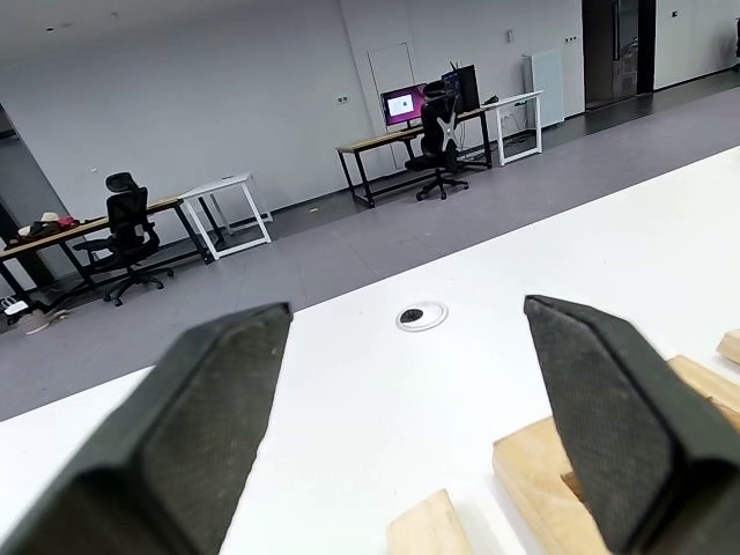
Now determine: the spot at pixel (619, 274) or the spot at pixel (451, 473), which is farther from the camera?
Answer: The spot at pixel (619, 274).
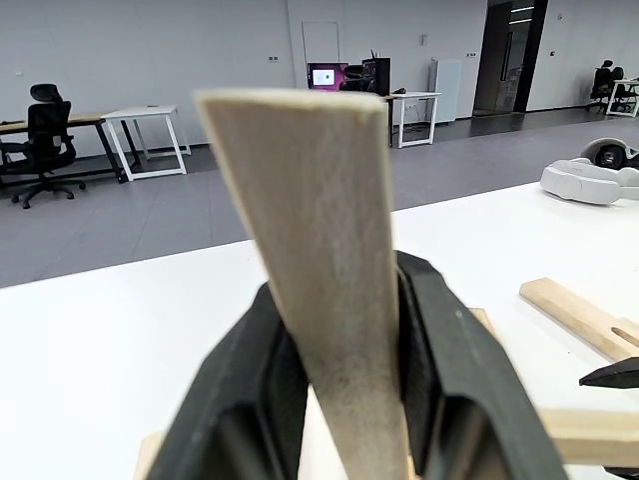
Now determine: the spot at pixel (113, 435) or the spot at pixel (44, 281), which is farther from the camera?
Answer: The spot at pixel (44, 281).
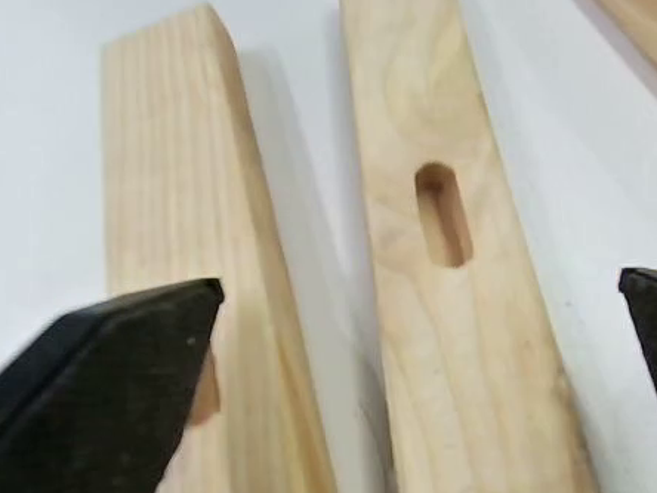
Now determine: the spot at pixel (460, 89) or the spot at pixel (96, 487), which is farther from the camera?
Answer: The spot at pixel (460, 89).
